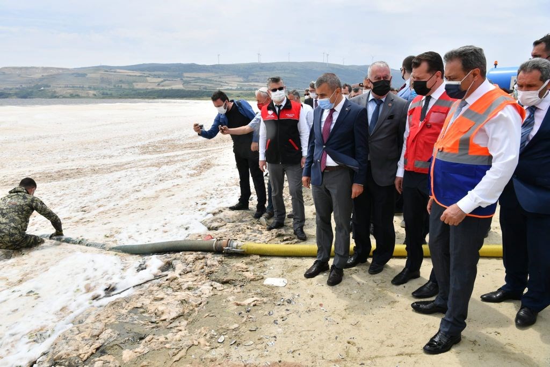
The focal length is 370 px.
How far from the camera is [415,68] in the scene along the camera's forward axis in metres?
3.61

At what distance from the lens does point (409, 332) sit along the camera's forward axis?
11.0 ft

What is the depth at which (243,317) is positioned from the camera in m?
3.81

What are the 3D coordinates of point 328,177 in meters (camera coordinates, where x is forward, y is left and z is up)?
(4.12, -0.61, 0.07)

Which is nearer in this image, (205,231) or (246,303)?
(246,303)

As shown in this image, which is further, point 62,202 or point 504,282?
point 62,202

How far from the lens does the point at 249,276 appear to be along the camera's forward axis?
4598 millimetres

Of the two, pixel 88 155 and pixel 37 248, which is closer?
pixel 37 248

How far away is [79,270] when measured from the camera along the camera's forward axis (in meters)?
4.91

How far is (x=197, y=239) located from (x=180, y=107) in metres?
39.4

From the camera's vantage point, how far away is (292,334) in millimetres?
3473

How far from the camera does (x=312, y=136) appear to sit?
4316 mm

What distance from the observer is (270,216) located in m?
6.75

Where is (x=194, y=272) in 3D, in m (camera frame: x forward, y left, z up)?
(4.75, 1.04, -1.15)

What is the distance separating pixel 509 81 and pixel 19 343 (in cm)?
1969

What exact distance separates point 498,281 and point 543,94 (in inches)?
83.9

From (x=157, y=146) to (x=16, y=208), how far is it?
9970 millimetres

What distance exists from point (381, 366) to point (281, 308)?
1.25 meters

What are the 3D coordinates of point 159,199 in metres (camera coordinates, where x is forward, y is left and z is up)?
(8.70, 2.74, -0.37)

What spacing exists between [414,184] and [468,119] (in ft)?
3.99

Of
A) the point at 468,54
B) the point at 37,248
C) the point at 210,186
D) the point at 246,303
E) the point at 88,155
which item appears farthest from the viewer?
the point at 88,155

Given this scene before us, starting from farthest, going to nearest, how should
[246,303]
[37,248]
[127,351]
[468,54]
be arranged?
[37,248] > [246,303] > [127,351] > [468,54]

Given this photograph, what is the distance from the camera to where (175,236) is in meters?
6.30
